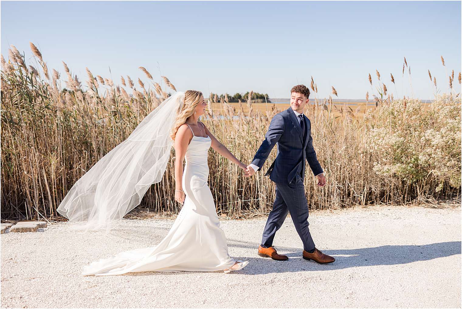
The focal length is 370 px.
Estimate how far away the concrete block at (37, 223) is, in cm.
459.4
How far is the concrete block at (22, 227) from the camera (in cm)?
442.2
